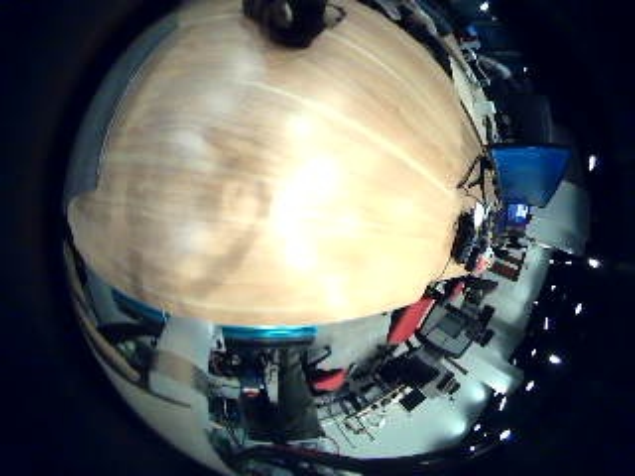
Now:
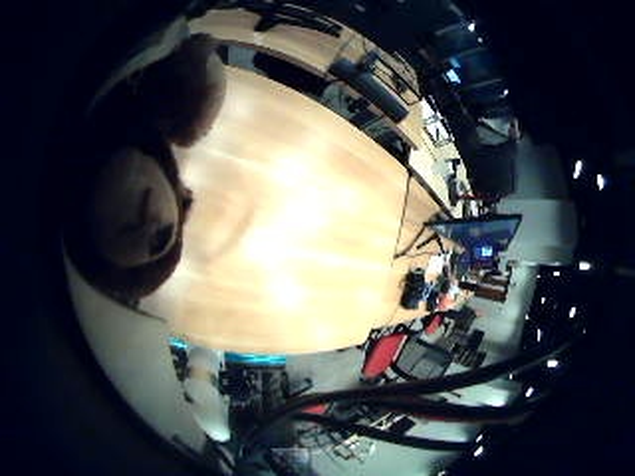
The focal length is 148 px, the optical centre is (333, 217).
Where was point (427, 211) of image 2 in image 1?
[474, 147]
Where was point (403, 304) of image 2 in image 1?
[455, 255]
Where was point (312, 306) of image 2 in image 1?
[371, 232]
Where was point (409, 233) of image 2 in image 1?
[463, 164]
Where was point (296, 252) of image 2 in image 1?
[350, 125]
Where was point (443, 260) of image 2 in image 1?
[483, 214]
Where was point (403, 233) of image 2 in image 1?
[458, 161]
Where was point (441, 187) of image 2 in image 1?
[481, 129]
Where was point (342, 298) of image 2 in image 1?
[409, 225]
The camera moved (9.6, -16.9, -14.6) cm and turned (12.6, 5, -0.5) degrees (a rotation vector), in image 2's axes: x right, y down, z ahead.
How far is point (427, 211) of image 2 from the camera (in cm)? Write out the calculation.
In image 1: (474, 147)
Lens distortion: too large to triangulate
Estimated depth ≈ 74.9 cm
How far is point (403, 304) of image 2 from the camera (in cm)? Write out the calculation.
In image 1: (455, 255)
Lens distortion: too large to triangulate
Estimated depth ≈ 62.1 cm
